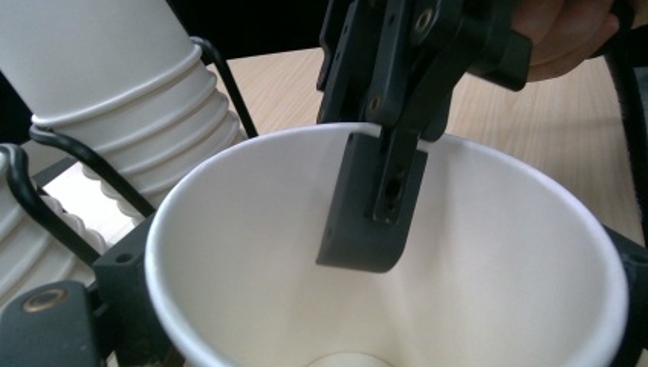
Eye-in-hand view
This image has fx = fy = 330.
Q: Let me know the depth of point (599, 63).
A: About 28.8 centimeters from the camera.
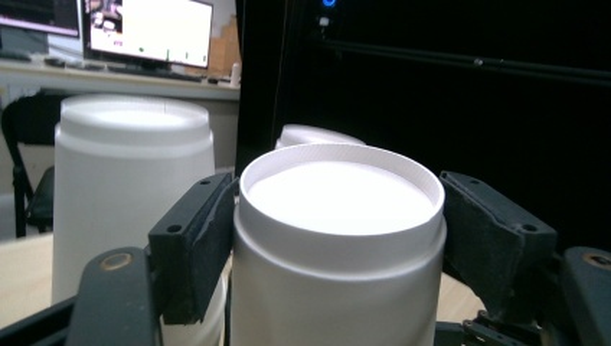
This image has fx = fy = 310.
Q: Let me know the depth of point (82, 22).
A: About 146.2 centimeters from the camera.
